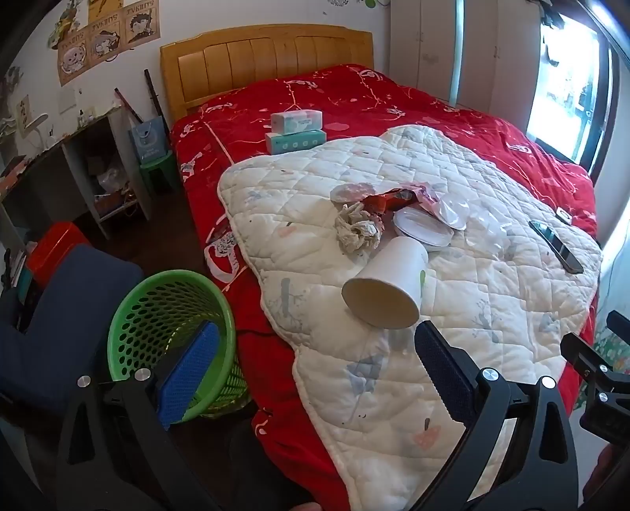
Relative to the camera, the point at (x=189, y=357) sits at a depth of 8.2 cm.
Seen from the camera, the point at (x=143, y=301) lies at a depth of 38.1 cm.
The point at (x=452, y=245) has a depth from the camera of 33.6 cm.
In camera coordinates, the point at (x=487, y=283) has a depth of 26.8 cm.
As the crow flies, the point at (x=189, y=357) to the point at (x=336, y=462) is 20.2 cm.
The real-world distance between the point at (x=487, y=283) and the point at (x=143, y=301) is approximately 58.4 cm.
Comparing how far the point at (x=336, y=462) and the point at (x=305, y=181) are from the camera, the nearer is the point at (x=336, y=462).
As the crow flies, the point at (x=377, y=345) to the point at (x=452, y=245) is 21.2 cm.
